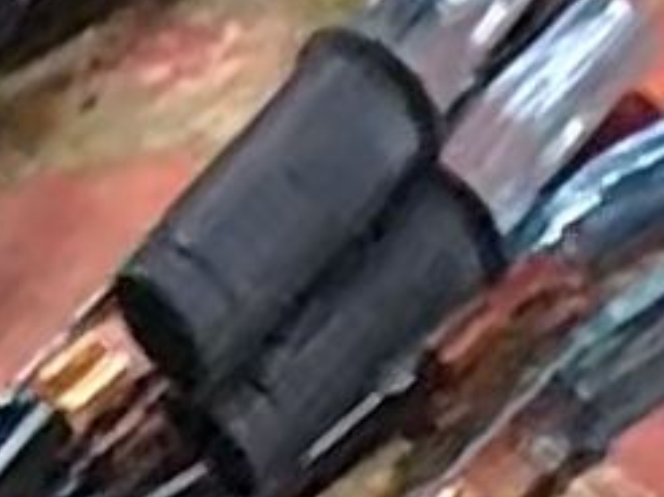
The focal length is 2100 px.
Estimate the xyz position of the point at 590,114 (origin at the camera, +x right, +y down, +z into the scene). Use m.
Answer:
(0.044, -0.023, 0.359)

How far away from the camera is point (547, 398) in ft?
1.051

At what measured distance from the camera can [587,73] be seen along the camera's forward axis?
1.190 ft

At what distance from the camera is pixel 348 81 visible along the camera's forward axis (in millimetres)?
292

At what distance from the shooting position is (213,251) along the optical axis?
0.870ft

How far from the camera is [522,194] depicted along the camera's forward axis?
1.107 ft

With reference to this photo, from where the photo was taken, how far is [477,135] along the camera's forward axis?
33.7 cm

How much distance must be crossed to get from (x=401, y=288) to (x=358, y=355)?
0.013m

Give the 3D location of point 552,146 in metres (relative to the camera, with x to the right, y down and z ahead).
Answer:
(0.037, -0.017, 0.348)

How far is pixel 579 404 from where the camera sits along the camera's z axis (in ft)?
1.056

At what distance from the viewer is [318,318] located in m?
0.289

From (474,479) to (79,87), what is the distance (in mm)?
124

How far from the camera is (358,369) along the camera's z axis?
11.52 inches

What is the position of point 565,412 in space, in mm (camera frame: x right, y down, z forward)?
(36, 25, 322)
